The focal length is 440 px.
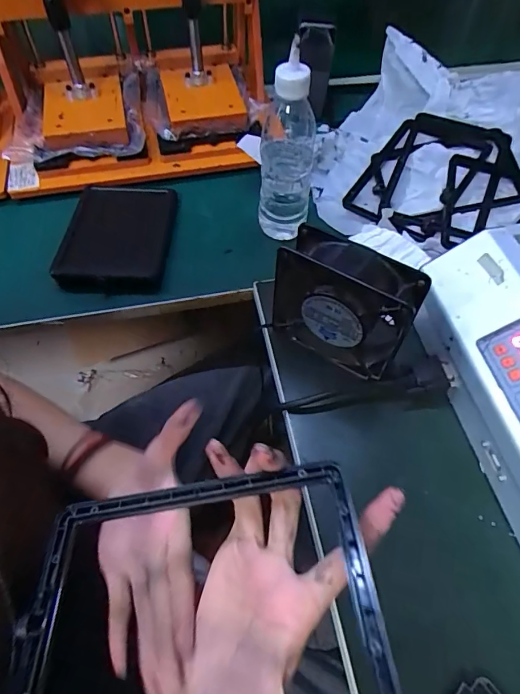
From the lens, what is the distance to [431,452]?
0.387m

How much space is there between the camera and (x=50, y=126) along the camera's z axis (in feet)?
1.844

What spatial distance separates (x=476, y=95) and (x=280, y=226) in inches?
12.43

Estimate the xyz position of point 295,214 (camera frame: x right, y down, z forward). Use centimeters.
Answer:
(4.1, -15.7, 51.9)

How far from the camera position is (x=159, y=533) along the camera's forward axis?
0.961 feet

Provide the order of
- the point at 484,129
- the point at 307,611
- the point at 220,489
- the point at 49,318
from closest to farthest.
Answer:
the point at 307,611 → the point at 220,489 → the point at 49,318 → the point at 484,129

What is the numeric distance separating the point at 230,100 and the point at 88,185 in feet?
0.726

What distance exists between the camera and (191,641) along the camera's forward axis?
253 mm

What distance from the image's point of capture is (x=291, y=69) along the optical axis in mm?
405

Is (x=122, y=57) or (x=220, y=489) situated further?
(x=122, y=57)

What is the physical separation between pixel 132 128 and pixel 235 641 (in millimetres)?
568

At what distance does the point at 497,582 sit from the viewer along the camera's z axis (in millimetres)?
339

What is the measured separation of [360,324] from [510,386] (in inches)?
4.68

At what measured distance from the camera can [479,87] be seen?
1.839ft

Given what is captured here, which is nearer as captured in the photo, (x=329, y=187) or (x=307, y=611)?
(x=307, y=611)

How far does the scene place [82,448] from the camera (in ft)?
1.260

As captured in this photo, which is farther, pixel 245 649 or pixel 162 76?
pixel 162 76

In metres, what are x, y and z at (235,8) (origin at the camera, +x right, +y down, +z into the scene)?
(-0.034, -0.469, 0.608)

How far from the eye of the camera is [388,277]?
0.354m

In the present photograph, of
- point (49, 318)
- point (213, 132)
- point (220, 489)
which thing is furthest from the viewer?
point (213, 132)

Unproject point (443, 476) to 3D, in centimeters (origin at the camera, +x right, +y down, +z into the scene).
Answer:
(15.7, 11.1, 37.6)

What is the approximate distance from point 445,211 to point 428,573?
386 millimetres

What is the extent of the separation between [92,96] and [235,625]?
0.645 metres
